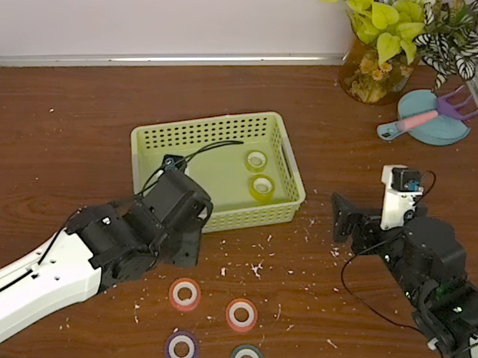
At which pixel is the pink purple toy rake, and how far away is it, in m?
(444, 109), 1.133 m
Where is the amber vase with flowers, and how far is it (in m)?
(370, 79), 1.104 m
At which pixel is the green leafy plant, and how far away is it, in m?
(442, 37), 0.913 m
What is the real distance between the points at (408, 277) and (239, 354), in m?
0.299
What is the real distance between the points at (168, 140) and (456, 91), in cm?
66.2
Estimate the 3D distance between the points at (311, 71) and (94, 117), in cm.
50.8
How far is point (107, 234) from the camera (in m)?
0.547
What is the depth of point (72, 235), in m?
0.539
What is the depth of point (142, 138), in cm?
101.9
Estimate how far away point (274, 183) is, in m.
1.010
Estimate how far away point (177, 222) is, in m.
0.609
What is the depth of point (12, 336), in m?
0.494
